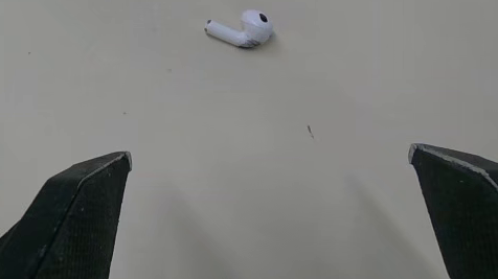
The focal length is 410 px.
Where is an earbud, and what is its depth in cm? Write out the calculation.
Position in the image: (257, 29)
Endpoints: (217, 37), (271, 23)
Apparent span = √((271 − 217)² + (37 − 23)²) = 56 px
True span ≈ 2.5 cm
Depth = focal length × true span / apparent span = 410 × 2.5 / 56 = 18.3 cm
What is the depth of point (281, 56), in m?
0.182
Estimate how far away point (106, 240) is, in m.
0.084
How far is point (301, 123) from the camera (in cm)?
16.9
